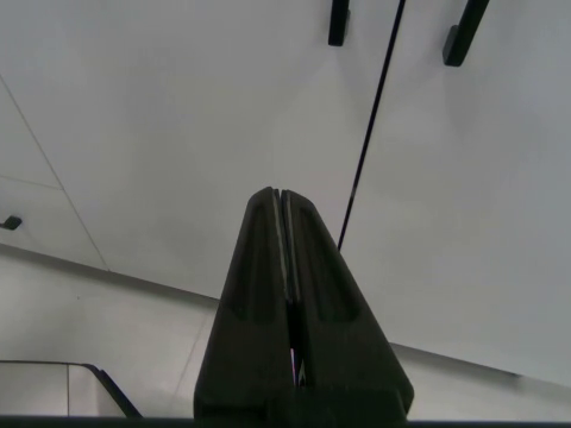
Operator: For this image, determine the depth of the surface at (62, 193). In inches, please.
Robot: 21.4 inches
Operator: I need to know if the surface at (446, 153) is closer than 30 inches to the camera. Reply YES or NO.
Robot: YES
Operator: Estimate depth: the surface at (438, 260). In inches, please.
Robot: 19.5 inches
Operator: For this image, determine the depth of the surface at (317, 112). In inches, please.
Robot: 14.5 inches
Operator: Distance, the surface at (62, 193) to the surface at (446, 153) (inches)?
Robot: 19.8 inches
